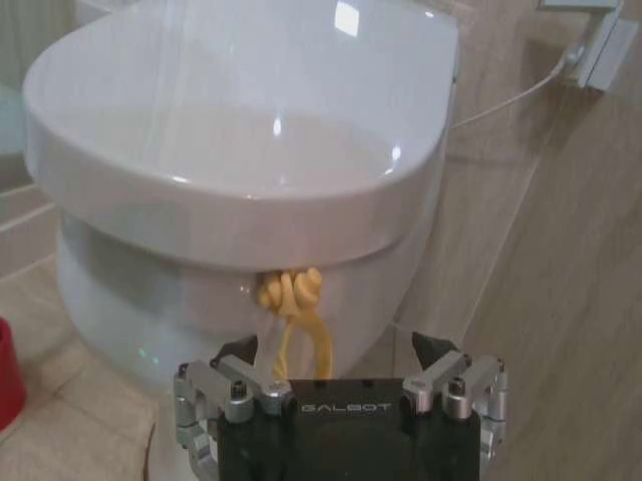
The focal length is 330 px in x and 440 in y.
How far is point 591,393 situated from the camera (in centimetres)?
46.8

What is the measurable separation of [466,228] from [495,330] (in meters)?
0.204

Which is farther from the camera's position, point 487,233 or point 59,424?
point 487,233

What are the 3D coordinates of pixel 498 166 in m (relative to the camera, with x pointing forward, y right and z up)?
(0.721, 0.385, 0.130)

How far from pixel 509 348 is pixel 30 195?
1.107 meters

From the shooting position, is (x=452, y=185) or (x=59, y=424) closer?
(x=59, y=424)

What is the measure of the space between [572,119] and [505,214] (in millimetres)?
189

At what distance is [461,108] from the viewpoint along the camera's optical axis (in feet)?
2.385

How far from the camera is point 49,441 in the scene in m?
0.453

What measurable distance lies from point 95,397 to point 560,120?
96.0cm

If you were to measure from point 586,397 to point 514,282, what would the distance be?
12.05 inches

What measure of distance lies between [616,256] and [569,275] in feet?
0.331

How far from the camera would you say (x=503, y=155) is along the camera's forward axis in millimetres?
715

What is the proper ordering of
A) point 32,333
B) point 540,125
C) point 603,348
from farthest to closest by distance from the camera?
point 540,125 → point 32,333 → point 603,348

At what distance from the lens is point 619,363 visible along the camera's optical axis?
43.8cm

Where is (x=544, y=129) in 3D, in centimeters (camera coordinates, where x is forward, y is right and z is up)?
(68.8, 46.7, 18.3)

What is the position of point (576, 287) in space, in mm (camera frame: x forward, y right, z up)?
(560, 437, -56)

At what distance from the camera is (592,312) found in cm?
50.9

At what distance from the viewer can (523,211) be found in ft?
2.383

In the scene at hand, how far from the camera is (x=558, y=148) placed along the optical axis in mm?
686

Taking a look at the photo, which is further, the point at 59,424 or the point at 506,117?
the point at 506,117

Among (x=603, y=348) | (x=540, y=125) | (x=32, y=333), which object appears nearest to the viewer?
(x=603, y=348)

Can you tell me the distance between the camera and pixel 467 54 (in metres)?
0.703
